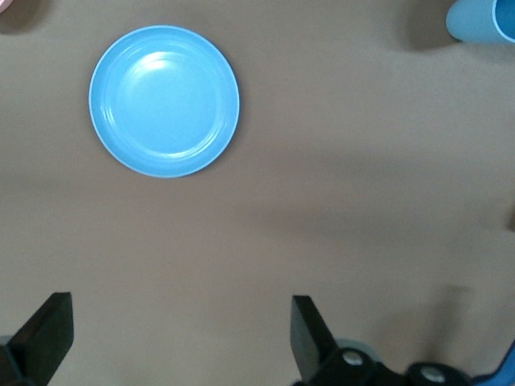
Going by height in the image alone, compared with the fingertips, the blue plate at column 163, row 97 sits higher.
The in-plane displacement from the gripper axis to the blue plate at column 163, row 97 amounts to 5 centimetres left and 12 centimetres up.
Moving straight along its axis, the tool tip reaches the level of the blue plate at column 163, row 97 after 36 centimetres.
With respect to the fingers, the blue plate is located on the left.
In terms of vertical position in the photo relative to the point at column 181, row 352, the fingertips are further up.
